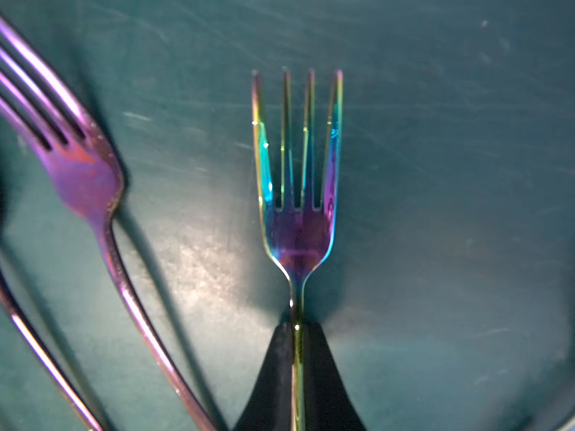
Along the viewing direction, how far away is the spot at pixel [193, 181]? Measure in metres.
0.078 metres.
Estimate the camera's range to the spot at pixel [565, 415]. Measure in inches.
4.2 inches.
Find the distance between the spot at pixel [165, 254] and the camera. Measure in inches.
3.4 inches.
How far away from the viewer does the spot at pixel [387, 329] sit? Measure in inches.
3.7 inches.
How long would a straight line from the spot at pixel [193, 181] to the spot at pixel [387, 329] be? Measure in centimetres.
8.8 centimetres.
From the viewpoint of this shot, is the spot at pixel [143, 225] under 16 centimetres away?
Yes.
